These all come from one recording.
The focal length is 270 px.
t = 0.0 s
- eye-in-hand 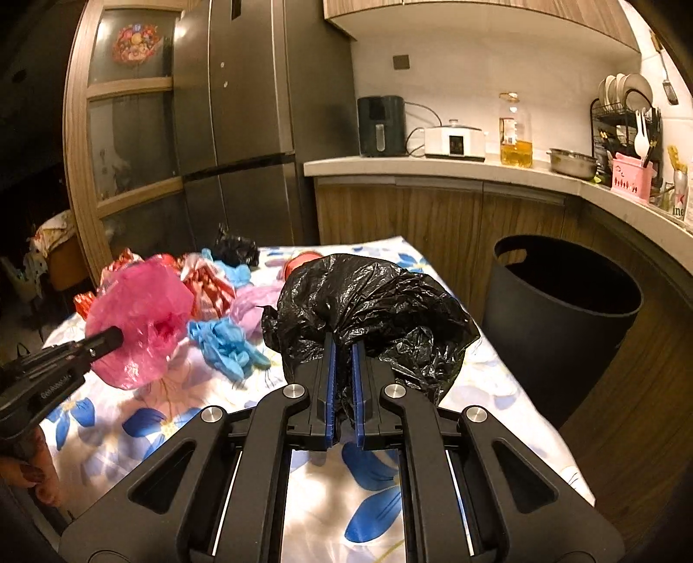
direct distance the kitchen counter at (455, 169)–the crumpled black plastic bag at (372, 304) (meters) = 0.75
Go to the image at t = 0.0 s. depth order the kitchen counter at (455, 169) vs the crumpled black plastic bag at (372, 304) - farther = kitchen counter
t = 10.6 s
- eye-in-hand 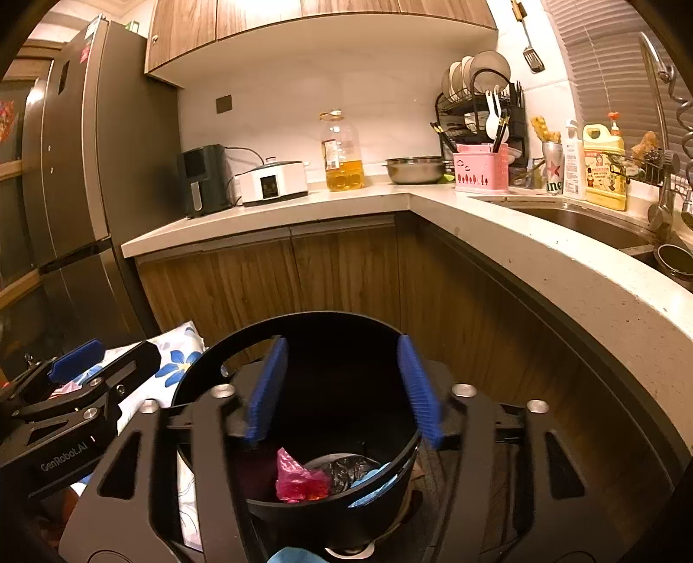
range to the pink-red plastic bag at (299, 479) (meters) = 0.27
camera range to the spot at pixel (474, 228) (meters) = 0.33
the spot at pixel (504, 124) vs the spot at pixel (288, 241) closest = spot at pixel (504, 124)
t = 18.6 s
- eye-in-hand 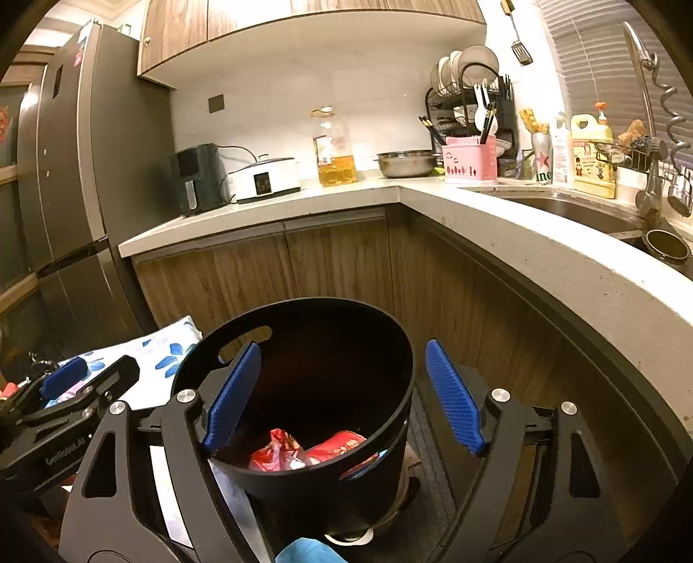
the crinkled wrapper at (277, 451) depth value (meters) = 0.25
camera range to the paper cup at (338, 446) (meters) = 0.30
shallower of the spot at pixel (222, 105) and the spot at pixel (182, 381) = spot at pixel (182, 381)
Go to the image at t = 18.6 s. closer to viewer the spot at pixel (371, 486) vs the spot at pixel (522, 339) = spot at pixel (371, 486)
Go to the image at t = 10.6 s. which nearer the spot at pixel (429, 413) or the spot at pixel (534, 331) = spot at pixel (429, 413)
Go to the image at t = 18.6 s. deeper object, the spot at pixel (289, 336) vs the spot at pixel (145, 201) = spot at pixel (145, 201)
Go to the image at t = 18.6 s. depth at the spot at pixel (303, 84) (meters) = 1.02
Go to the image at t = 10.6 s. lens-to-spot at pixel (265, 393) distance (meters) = 0.08
